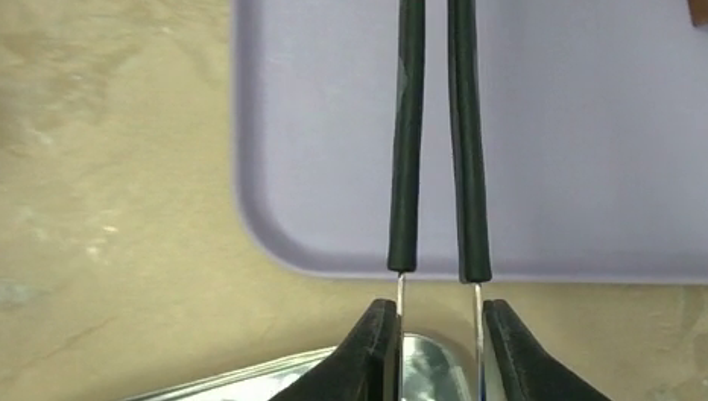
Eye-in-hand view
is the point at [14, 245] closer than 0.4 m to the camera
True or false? true
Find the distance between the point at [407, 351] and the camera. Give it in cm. ~25.0 cm
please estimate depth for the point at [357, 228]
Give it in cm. ~25.5 cm
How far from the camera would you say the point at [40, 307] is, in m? ~0.277 m
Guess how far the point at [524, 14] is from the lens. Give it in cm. ~24.4 cm
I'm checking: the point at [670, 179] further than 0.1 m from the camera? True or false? true
